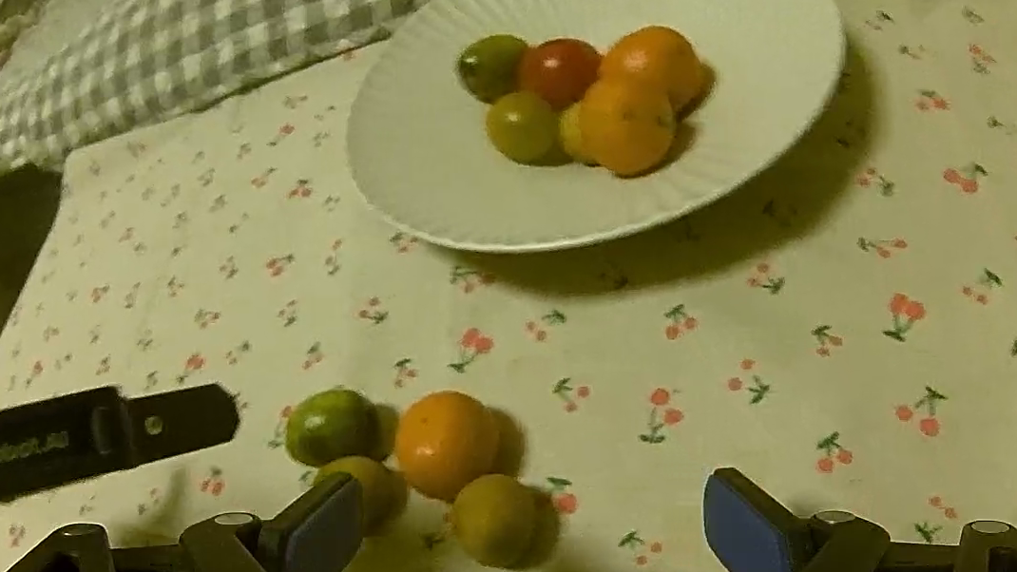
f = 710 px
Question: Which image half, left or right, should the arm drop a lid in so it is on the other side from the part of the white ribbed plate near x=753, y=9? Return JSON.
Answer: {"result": "left"}

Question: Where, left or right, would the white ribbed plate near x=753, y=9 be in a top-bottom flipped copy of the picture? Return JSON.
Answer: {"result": "right"}

